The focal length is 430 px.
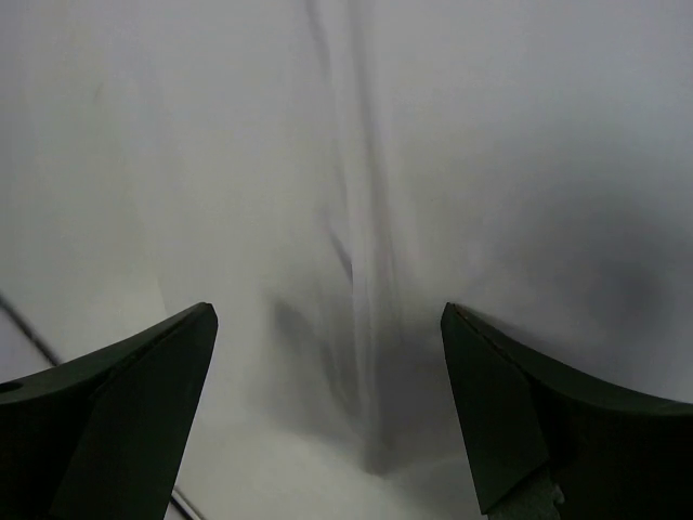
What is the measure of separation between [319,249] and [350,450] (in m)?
0.09

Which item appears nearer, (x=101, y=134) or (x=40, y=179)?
(x=101, y=134)

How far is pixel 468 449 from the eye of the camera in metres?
0.12

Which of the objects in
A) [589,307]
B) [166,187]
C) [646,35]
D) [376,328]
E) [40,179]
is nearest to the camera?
[646,35]

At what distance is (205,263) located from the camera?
0.20m

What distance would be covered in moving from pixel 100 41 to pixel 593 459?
25.5cm

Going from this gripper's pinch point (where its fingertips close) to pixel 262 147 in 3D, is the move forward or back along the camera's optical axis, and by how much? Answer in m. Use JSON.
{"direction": "forward", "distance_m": 0.022}

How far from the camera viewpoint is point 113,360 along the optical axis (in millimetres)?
90

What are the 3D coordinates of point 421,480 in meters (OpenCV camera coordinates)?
(0.030, 0.086, 0.170)

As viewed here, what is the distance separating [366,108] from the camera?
145 millimetres

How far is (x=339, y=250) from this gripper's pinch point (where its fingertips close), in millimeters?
27

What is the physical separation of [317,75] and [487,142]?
6.6 centimetres

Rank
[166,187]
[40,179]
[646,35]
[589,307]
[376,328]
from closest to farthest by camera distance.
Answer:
[646,35]
[589,307]
[376,328]
[166,187]
[40,179]

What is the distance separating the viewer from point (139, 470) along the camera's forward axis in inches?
3.74

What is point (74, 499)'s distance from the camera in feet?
0.24

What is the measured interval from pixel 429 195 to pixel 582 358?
0.228ft

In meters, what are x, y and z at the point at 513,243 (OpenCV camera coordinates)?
(0.052, -0.007, 0.132)

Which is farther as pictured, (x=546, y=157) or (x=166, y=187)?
(x=166, y=187)

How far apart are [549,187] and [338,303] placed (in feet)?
0.29

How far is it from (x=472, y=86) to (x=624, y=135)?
0.04 metres

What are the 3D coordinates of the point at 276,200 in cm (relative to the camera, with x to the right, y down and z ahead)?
(-2.9, -2.7, 17.4)

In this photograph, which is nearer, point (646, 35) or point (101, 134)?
point (646, 35)

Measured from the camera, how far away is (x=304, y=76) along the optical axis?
0.15m

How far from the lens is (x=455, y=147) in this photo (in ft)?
0.44

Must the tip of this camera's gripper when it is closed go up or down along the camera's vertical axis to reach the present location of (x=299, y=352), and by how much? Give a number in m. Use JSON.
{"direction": "down", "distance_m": 0.021}

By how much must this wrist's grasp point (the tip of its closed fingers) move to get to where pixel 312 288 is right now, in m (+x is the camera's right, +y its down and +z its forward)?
(-0.008, -0.007, 0.026)

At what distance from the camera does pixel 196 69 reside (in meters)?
0.18
